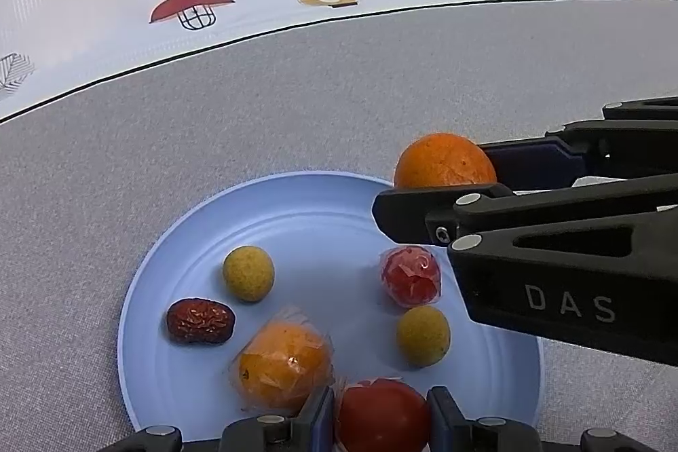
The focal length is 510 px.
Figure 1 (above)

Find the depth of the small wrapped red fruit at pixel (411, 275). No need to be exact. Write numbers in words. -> ten inches
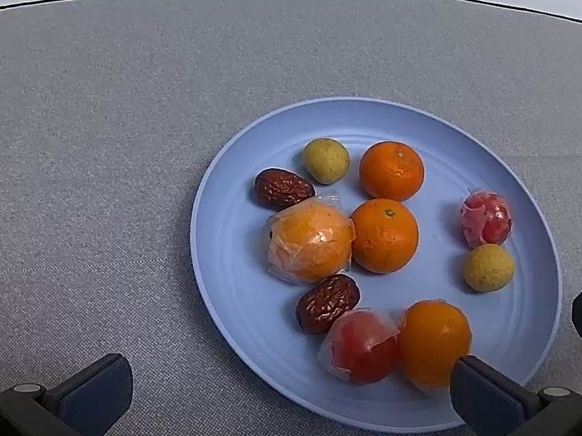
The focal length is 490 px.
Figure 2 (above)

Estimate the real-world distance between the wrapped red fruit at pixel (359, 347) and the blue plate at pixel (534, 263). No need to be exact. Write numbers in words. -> five inches
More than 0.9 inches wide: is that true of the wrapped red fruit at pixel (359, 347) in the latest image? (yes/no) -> yes
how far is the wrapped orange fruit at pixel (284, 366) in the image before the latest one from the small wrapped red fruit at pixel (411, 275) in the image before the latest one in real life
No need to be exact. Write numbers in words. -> three inches
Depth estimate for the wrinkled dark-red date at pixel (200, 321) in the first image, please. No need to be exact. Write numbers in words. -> nine inches
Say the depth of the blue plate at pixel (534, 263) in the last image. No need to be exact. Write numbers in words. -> ten inches
